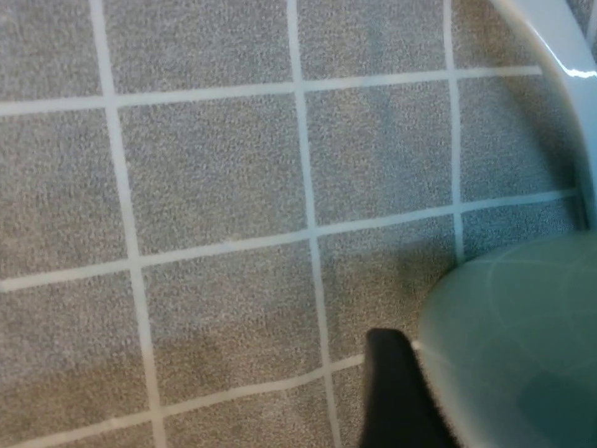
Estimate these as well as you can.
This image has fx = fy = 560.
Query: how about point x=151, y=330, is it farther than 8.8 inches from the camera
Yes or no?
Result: No.
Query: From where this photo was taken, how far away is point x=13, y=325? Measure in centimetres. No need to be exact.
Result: 12
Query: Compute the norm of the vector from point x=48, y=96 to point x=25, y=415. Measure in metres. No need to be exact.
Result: 0.07
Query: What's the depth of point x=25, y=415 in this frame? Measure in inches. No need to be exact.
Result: 5
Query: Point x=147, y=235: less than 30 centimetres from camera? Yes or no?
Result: Yes.
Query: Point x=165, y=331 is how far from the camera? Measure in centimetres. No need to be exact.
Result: 13
